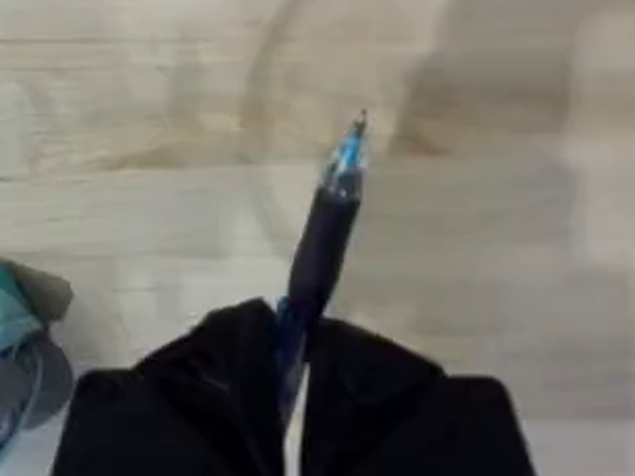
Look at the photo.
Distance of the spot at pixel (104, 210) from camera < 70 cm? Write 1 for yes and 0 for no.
1
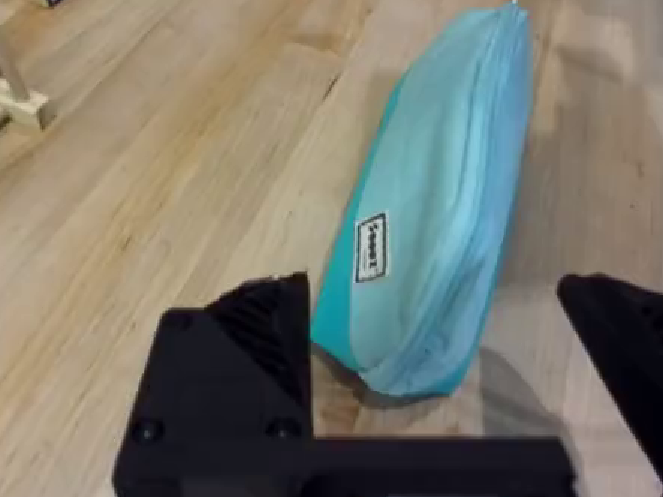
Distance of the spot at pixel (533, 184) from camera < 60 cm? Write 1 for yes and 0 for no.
1
